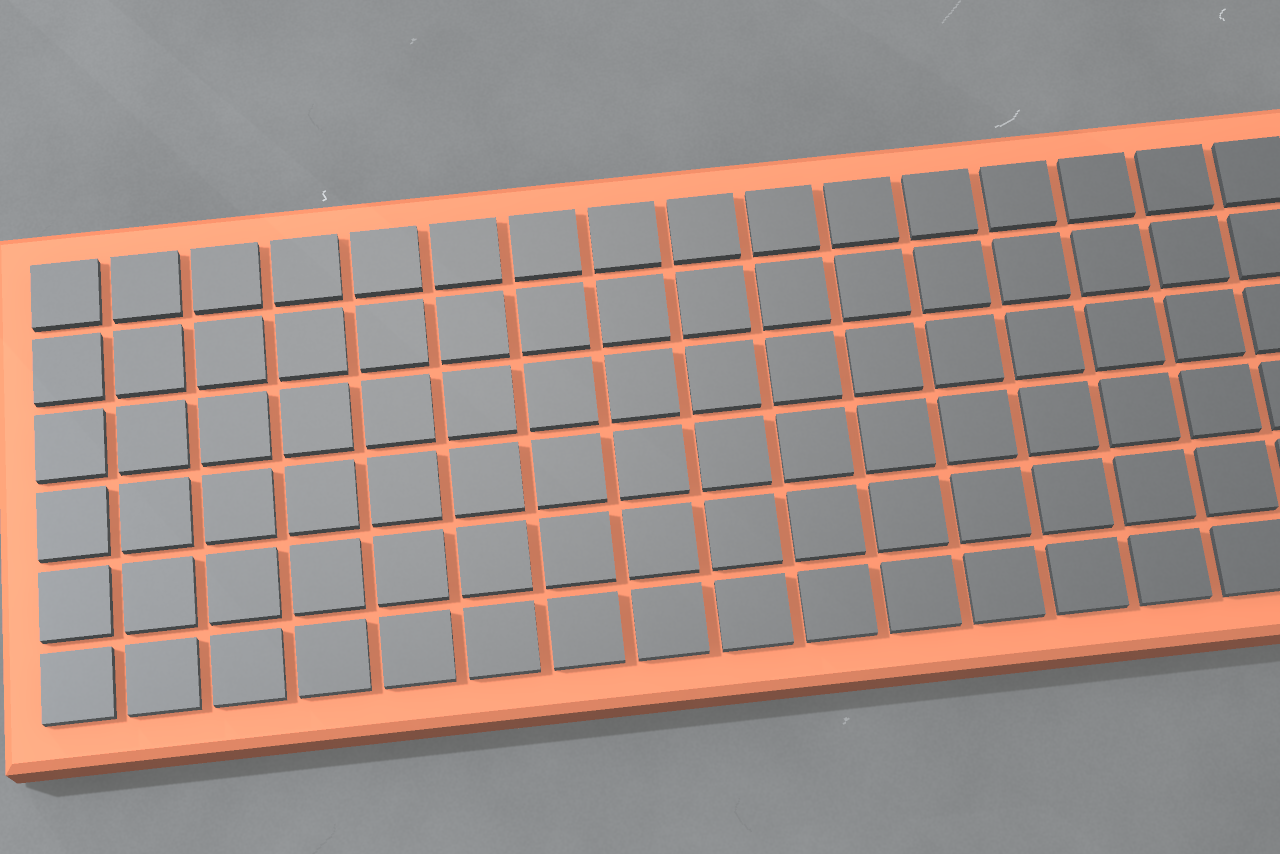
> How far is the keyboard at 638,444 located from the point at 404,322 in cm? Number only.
6.3
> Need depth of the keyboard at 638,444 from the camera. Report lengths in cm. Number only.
52.7
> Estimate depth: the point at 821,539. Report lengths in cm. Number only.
51.9
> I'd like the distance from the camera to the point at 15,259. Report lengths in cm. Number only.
54.6
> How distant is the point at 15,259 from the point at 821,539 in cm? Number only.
20.3
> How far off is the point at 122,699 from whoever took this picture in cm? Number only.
51.1
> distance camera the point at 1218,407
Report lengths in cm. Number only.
52.9
